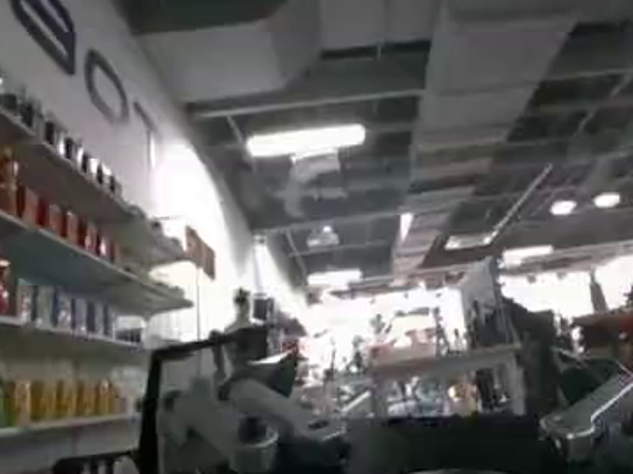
Q: Where along the depth axis is the spot at (60, 22), counting from the camera? Tell me briefly.
A: Looks like 35.3 cm.
Q: Where along the depth axis is the spot at (113, 55), counting from the camera? Tell me briefly.
A: Looks like 43.5 cm.
Q: Where along the depth axis is the spot at (69, 94), counting from the camera? Tell me briefly.
A: Looks like 35.4 cm.
Q: Where along the depth axis is the spot at (20, 4), counting from the camera? Tell me briefly.
A: Looks like 30.7 cm.
Q: Where along the depth axis is the spot at (372, 263), counting from the camera? Tell me briefly.
A: Looks like 88.1 cm.
Q: Where along the depth axis is the spot at (208, 362), counting from the camera? Tell me briefly.
A: Looks like 22.1 cm.
